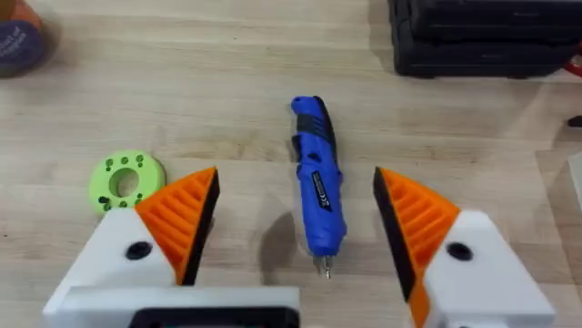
- Determine the length of the blue screwdriver @ [314, 139]. Reply in plain English.
- About 21.3 cm, I think.
- How wide must the gripper open to fit around the blue screwdriver @ [314, 139]? Reply in plain English.
- Just about 4.7 cm.
- From the black case @ [427, 58], how far is the lime-green disc @ [125, 160]? Reply in plain English.
- Straight line: 41.6 cm.
